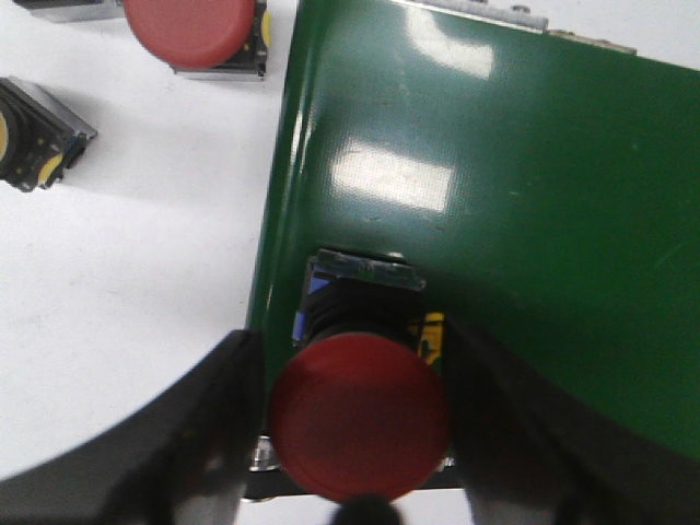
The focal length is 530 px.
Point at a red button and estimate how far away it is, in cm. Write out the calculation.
Location: (361, 420)
Edge pixels: (269, 419), (447, 414)
Size in pixels = sqrt((447 - 269)**2 + (419 - 414)**2) = 178 px
Actual size ~ 3.6 cm
Depth = focal length * actual size / size in pixels = 530 * 3.6 / 178 = 10.7 cm
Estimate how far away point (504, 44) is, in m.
0.174
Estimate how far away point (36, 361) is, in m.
0.251
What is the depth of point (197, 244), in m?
0.247
